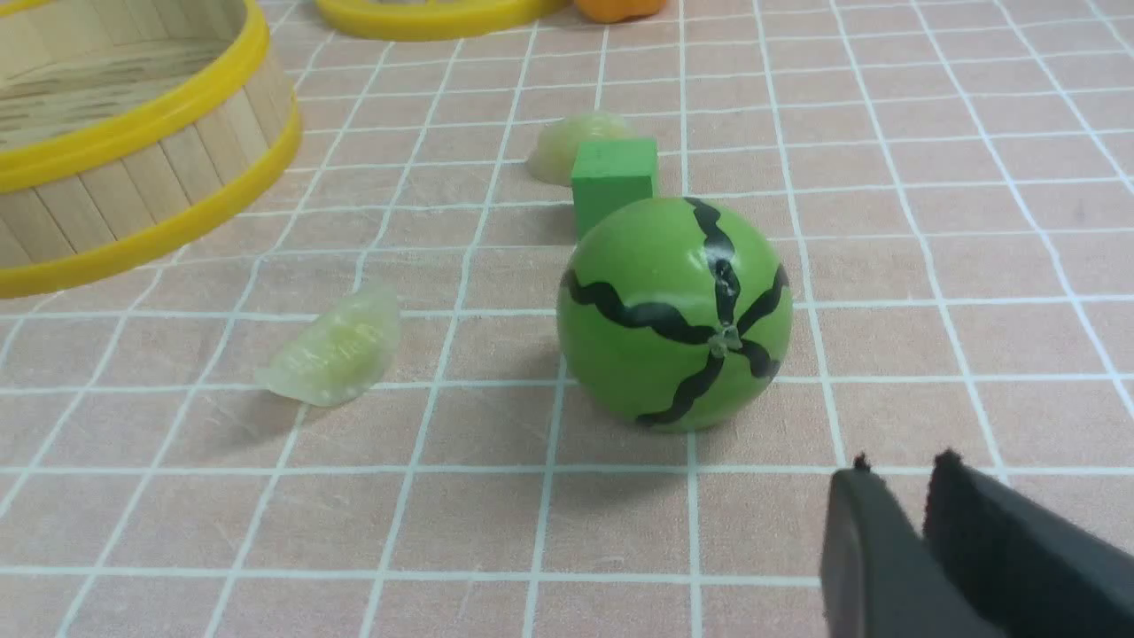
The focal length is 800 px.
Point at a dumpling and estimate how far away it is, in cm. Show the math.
Pixel: (332, 349)
Endpoints: (314, 322), (368, 388)
Apparent size = √((368 - 314)² + (388 - 322)²) = 85 px
Actual size ≈ 3.4 cm
Depth = focal length × actual size / apparent size = 800 × 3.4 / 85 = 32.0 cm
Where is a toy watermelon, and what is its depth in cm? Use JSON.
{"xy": [673, 311], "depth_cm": 23.3}
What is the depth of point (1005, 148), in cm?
38.5
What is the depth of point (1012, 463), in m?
0.26
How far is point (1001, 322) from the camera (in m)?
0.31
